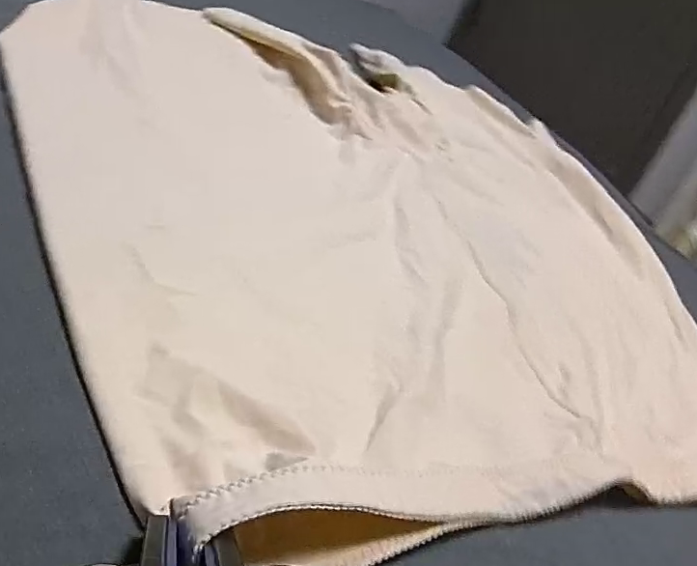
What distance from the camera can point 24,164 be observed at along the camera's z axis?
23.8 centimetres

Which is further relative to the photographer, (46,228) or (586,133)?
(586,133)

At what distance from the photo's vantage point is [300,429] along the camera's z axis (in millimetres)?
187

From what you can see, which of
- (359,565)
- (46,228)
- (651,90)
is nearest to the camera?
(359,565)

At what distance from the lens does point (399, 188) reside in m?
0.33

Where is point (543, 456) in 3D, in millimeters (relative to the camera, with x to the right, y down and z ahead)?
(69, 57, 233)

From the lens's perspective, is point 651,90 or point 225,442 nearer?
point 225,442

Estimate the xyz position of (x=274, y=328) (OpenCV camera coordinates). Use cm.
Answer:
(-2.3, 1.4, 21.7)

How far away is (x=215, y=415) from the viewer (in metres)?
0.18

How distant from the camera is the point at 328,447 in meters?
0.19

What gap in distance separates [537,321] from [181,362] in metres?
0.17

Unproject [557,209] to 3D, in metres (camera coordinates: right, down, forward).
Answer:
(0.131, -0.047, 0.426)

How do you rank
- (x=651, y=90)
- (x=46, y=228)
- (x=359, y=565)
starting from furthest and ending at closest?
(x=651, y=90) → (x=46, y=228) → (x=359, y=565)

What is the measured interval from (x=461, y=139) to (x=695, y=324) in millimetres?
185

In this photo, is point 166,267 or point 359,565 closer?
point 359,565

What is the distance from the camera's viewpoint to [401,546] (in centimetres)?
16.9

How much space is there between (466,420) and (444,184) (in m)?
0.17

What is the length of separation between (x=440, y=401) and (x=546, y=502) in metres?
0.05

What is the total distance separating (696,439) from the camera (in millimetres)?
305

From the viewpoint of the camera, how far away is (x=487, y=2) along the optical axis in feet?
7.57

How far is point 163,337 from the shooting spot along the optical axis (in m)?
0.20

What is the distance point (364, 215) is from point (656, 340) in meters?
0.18
